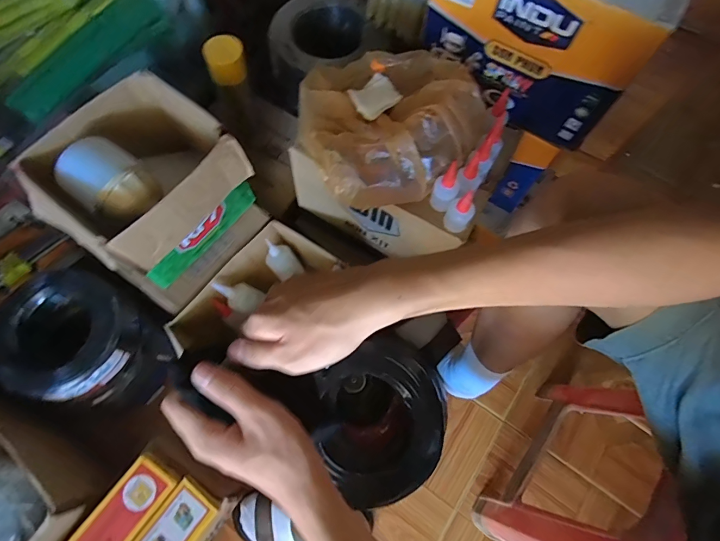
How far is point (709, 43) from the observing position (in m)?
0.598

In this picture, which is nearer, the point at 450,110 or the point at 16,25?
the point at 450,110

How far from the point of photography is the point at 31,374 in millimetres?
686

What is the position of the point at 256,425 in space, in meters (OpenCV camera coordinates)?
(-0.078, 0.116, 0.309)

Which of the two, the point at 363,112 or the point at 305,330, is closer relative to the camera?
the point at 305,330

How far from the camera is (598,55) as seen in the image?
48.4cm

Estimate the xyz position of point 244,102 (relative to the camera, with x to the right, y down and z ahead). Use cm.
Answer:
(-23.0, -33.5, 80.6)

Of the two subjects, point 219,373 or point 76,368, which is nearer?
point 219,373

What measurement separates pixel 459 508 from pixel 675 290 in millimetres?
709

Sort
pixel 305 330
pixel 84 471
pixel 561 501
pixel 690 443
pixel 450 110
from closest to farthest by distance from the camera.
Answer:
pixel 305 330
pixel 690 443
pixel 450 110
pixel 84 471
pixel 561 501

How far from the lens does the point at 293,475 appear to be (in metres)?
0.307

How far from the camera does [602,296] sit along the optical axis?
0.283 metres

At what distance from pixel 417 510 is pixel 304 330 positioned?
0.694 metres

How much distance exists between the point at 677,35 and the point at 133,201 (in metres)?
0.830

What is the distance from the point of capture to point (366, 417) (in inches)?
29.25

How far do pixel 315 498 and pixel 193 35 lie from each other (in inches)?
41.08

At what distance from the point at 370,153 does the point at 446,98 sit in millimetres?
116

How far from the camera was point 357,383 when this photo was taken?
72.0cm

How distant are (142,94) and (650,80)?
2.686ft

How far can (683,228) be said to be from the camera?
0.260m

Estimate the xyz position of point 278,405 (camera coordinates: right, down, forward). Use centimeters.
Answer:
(-6.5, 10.6, 32.6)

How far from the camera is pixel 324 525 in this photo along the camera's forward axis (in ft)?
0.982

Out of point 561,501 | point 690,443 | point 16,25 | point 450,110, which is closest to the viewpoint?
point 690,443
